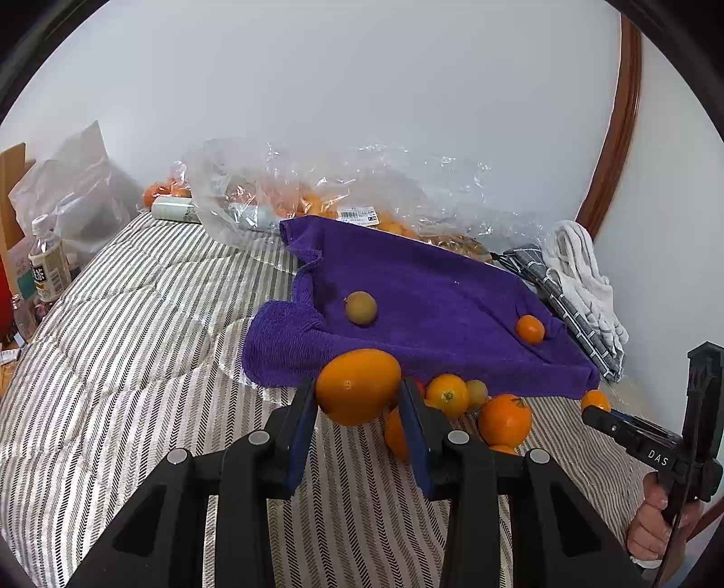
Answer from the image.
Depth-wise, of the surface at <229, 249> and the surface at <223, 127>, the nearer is the surface at <229, 249>.
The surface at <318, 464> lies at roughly 14 cm from the camera.
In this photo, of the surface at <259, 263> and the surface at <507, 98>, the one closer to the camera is the surface at <259, 263>.
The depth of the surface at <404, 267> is 34 cm.
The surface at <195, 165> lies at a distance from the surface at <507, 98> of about 57 cm.
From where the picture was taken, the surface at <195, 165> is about 27 cm away.
